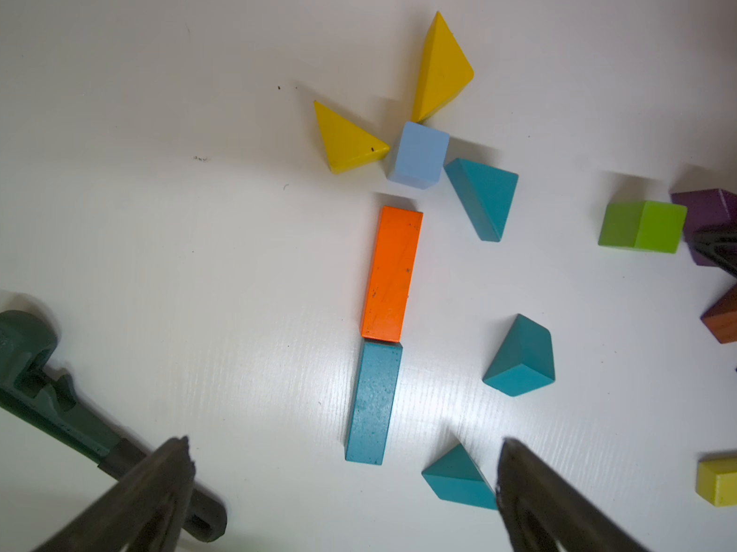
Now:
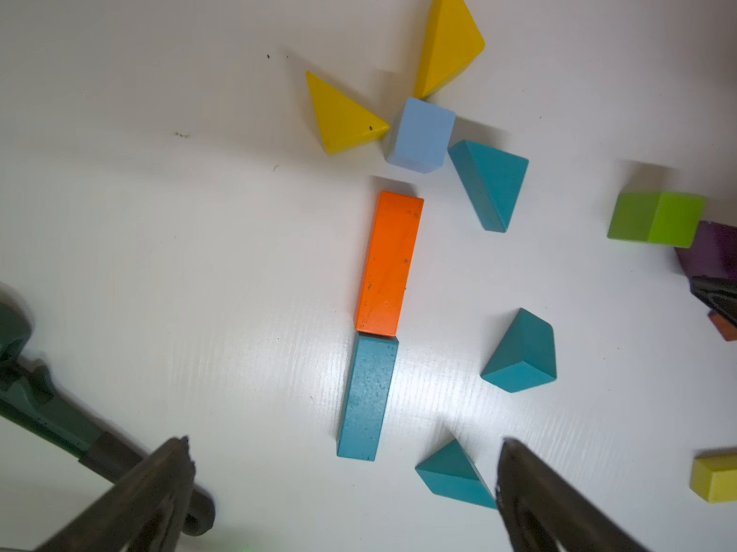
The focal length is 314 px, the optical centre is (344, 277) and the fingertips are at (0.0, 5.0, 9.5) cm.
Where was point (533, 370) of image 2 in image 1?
[532, 372]
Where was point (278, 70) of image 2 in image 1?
[287, 99]
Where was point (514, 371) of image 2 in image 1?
[514, 374]
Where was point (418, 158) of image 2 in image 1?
[416, 175]
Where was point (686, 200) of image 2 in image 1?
[668, 209]
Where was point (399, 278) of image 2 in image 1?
[401, 287]
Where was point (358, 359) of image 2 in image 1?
[364, 364]
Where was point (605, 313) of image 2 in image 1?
[600, 317]
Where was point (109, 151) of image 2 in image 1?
[134, 174]
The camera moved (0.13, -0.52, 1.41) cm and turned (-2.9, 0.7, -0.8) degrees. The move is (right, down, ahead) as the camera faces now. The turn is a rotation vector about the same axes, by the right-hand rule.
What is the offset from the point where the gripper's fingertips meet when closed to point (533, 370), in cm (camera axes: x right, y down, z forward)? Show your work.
In image 1: (532, 372)
Lens distortion: small
Corrected for the turn = (532, 372) rotated by (2.9, -0.7, 0.8) degrees = (523, 357)
Disparity in y = 357 - 370 = -13 px
Pixels from centre = 357 - 277 = 80 px
Depth = (focal length * move down - pixels from centre * move ahead) / disparity = (314 * (-0.52) - 80 * 1.41) / (-13) = (-163.28 - 112.8) / (-13) = -276.08 / (-13) = 21.2 cm
Right of the camera ≈ 12.8 cm
Down from the camera ≈ 5.9 cm
From the fingertips = (right, down, depth) - fingertips = (12.8, 5.9, 21.2) - (0.0, 5.0, 9.5) = (12.8, 0.9, 11.7) cm
Would closing now pinch that exact spot? no
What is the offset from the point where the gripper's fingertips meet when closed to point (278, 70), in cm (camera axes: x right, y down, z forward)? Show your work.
In image 1: (287, 99)
Lens distortion: small
Corrected for the turn = (287, 99) rotated by (2.9, -0.7, 0.8) degrees = (284, 76)
Disparity in x = 284 - 278 = 6 px, too small to triangulate
Depth ≈ 19.7 cm
Right of the camera ≈ -4.1 cm
Down from the camera ≈ -12.2 cm
From the fingertips = (right, down, depth) - fingertips = (-4.1, -12.2, 19.7) - (0.0, 5.0, 9.5) = (-4.1, -17.2, 10.2) cm
Would closing now pinch that exact spot? no
